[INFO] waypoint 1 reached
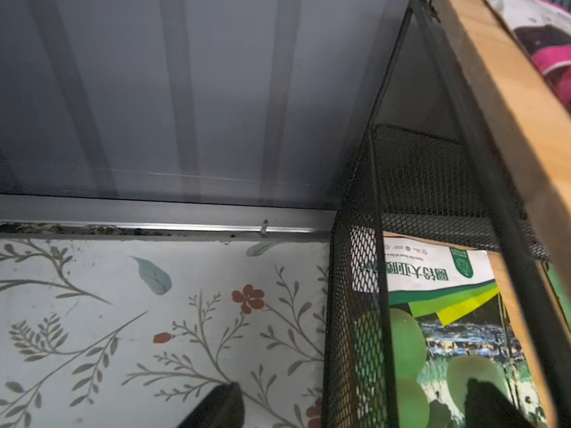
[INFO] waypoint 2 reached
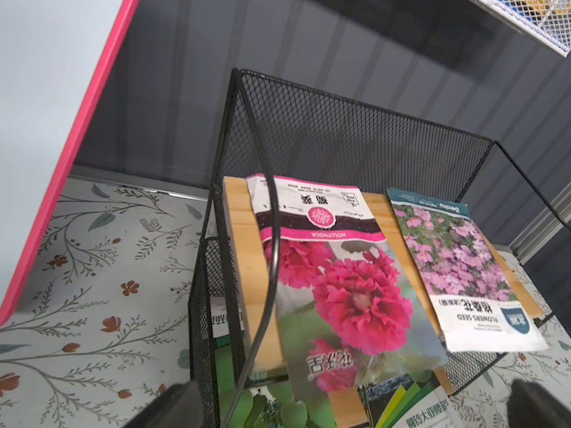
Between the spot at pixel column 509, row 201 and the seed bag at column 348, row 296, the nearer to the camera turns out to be the seed bag at column 348, row 296.
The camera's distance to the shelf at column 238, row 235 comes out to 24.2 cm.
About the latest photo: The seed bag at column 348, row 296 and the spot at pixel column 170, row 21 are 35.1 cm apart.
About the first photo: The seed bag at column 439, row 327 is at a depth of 20.4 cm.
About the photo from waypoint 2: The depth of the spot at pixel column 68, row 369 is 31.8 cm.
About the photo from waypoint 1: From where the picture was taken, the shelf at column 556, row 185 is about 6.2 cm away.
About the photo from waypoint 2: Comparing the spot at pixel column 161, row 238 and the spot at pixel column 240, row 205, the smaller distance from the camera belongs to the spot at pixel column 240, row 205.
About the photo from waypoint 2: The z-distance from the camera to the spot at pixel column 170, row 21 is 39.8 cm.
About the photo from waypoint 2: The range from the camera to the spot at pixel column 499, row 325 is 24.4 cm.
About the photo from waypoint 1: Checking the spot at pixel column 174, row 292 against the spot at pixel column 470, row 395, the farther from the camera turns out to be the spot at pixel column 174, row 292.
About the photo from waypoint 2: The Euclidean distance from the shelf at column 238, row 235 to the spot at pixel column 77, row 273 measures 22.5 cm.
